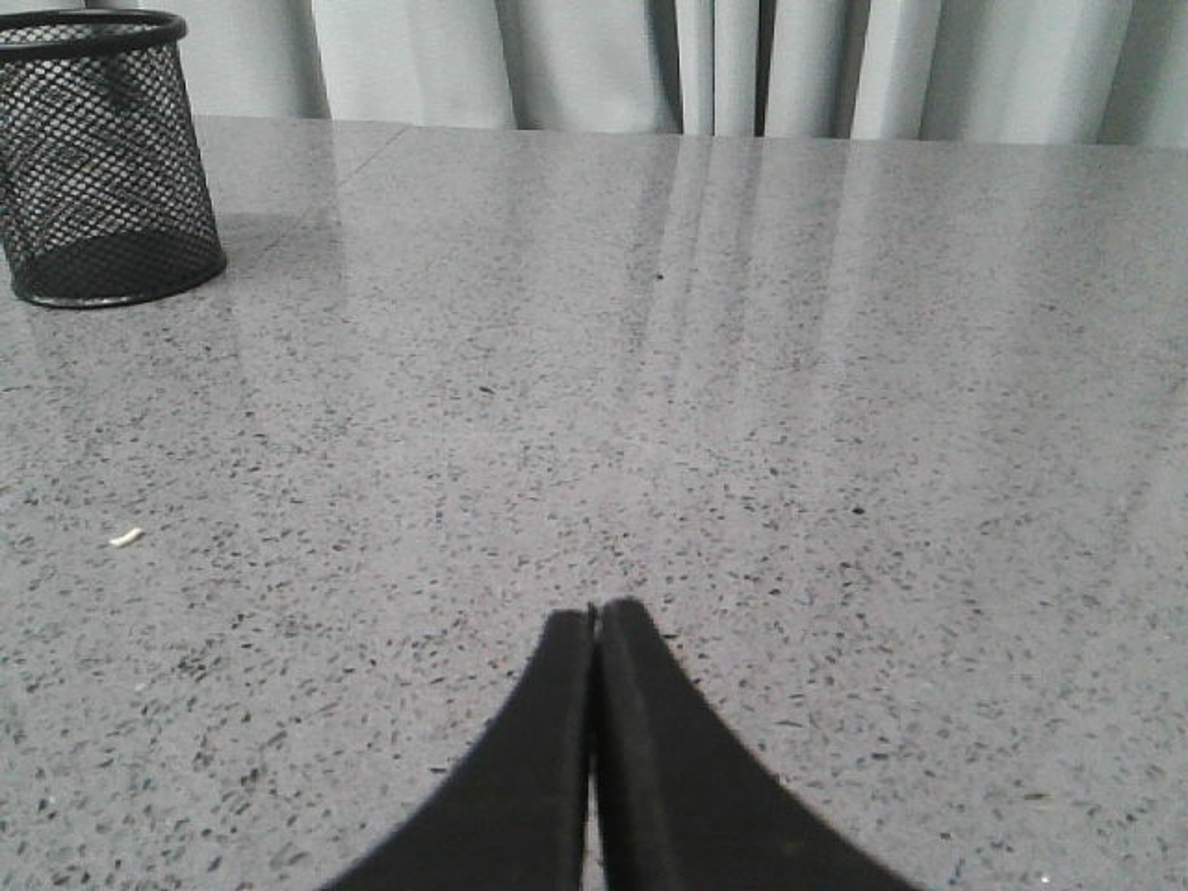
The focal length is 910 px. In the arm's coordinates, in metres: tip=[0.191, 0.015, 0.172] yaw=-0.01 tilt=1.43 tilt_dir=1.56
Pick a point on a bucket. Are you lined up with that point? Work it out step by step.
Bucket: pixel (101, 158)
Going straight down, the gripper lands: below the picture
Error right in the picture ≈ -0.178 m
Error up in the picture ≈ 0.260 m
Picture right, in the arm's axes = (cos(yaw), sin(yaw)) = (cos(-0.01), sin(-0.01)) = (1.000, -0.010)
Picture up, in the arm's axes = (-sin(yaw), cos(yaw)) = (0.010, 1.000)
Move = error right × picture right + error up × picture up = -0.178 × (1.000, -0.010) + 0.260 × (0.010, 1.000) = (-0.175, 0.262) m
Target = tip + move = (0.191, 0.015) + (-0.175, 0.262) = (0.016, 0.277) m
Distance to move = √((-0.175)² + 0.262²) = 0.315 m
Lined up (within 0.02 m)? 0.315 ≥ 0.02, so no
